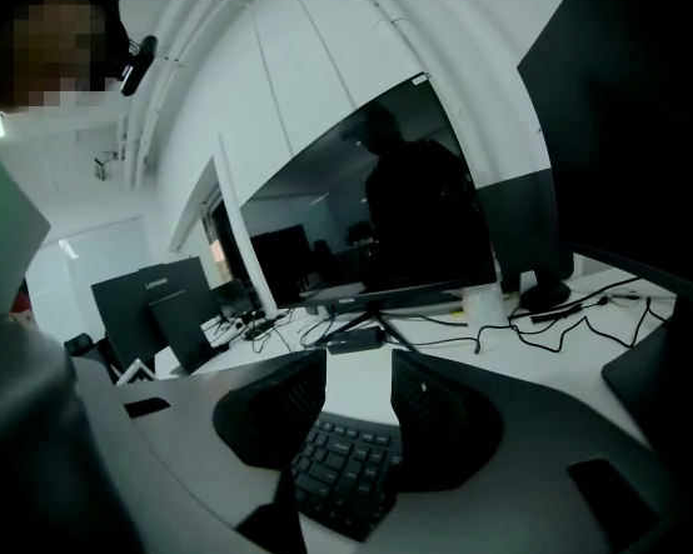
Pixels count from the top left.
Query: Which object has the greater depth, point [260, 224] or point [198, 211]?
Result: point [198, 211]
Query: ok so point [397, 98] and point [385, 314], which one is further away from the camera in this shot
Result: point [385, 314]
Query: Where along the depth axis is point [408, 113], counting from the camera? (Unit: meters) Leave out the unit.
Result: 0.224
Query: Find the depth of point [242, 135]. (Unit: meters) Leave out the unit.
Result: 0.746
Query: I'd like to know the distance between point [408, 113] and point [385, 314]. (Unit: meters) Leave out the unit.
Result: 0.467
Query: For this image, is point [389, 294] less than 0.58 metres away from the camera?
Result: yes
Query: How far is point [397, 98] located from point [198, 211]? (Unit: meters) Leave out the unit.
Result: 2.045
